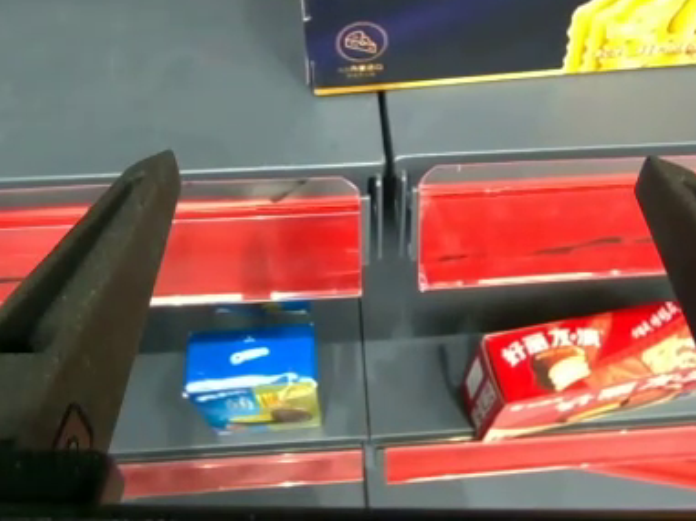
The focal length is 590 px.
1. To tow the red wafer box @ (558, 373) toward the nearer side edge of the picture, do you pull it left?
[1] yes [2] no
2
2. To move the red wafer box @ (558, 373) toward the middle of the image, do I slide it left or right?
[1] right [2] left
2
